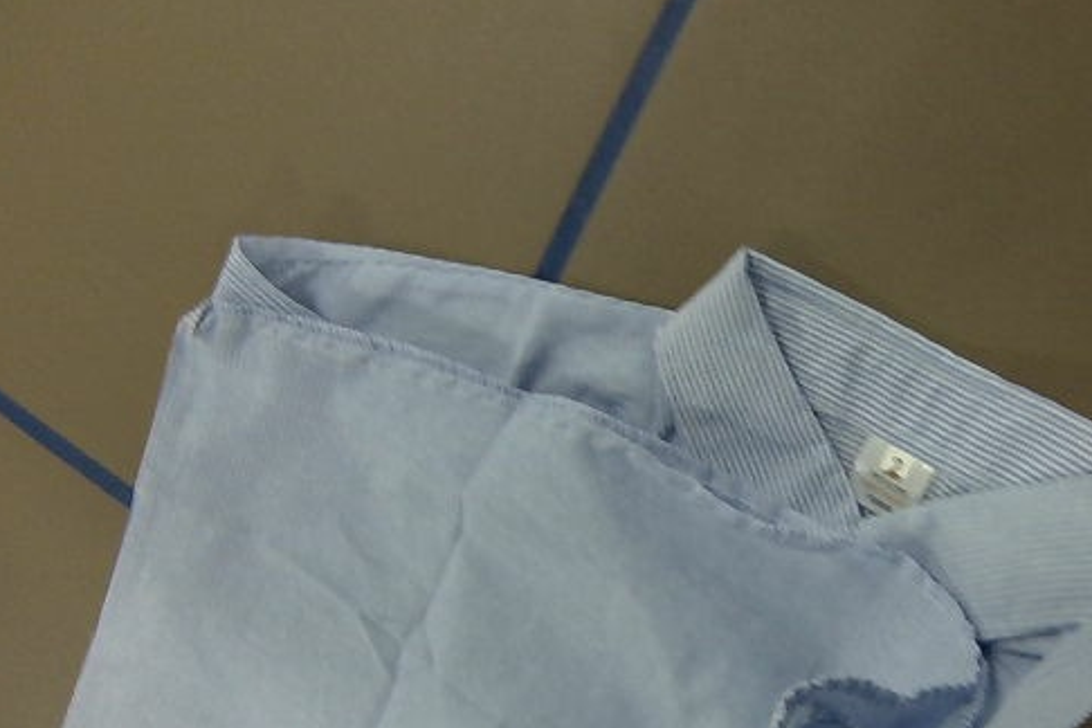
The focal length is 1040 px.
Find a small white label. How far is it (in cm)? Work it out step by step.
Location: (888, 477)
Opposite edges: (853, 463), (920, 497)
Size in pixels = sqrt((920 - 853)^2 + (497 - 463)^2) = 75 px
Physical size ≈ 2.5 cm
Distance from the camera = focal length * physical size / size in pixels = 1040 * 2.5 / 75 = 34.7 cm
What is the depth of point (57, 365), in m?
0.462
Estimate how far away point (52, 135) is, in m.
0.447
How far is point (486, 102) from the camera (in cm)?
38.5
